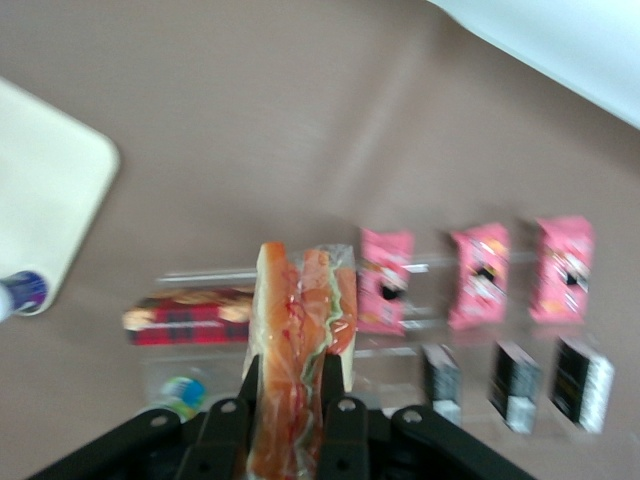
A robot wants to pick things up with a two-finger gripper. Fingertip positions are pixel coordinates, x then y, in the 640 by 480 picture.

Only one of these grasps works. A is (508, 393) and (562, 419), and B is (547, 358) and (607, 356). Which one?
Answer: B

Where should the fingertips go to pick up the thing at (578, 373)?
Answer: [[559, 417], [593, 342]]

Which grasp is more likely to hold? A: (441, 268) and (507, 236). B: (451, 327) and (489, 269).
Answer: A

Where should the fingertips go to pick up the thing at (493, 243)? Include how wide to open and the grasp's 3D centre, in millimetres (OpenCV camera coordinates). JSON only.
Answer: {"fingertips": [[437, 276], [508, 273]], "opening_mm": 88, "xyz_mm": [184, 43, 476]}

